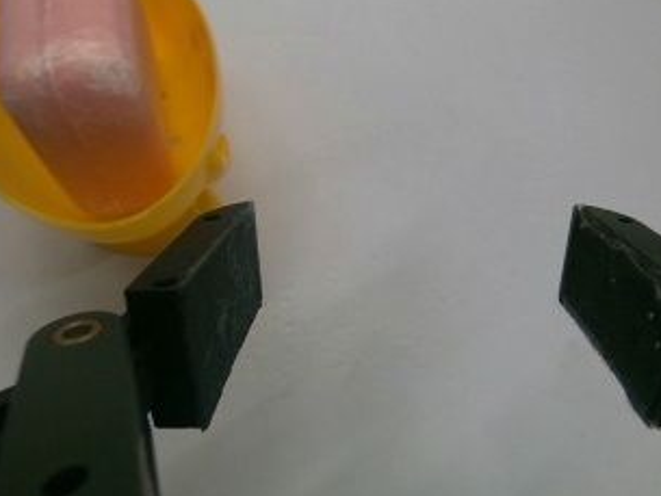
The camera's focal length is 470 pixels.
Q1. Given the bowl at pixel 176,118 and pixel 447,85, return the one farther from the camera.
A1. Pixel 447,85.

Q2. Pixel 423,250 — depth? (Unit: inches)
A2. 7.3 inches.

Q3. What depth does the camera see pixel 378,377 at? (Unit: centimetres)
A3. 15.8 centimetres.

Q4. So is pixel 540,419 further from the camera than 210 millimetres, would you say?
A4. No.

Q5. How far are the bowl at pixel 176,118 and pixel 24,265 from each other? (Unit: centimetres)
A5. 7.1 centimetres.

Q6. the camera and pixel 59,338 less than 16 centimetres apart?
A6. Yes.

